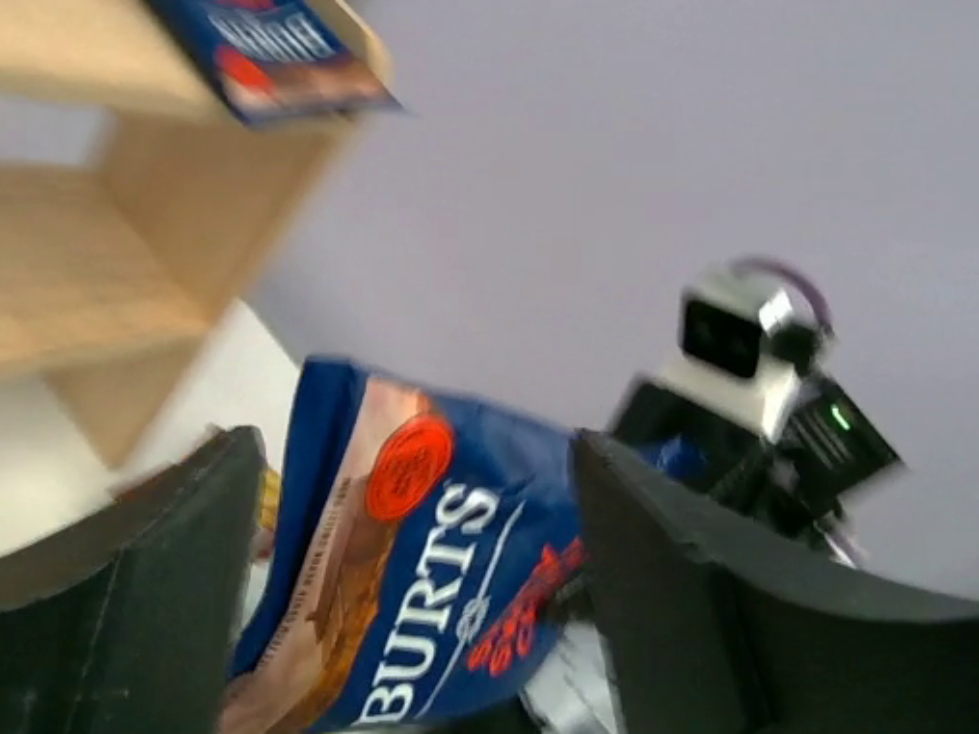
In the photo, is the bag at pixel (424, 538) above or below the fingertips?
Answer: below
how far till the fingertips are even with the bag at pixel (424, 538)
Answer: approximately 0.011 m
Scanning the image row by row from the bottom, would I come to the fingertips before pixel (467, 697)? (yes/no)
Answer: no
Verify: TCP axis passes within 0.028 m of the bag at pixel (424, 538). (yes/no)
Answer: no
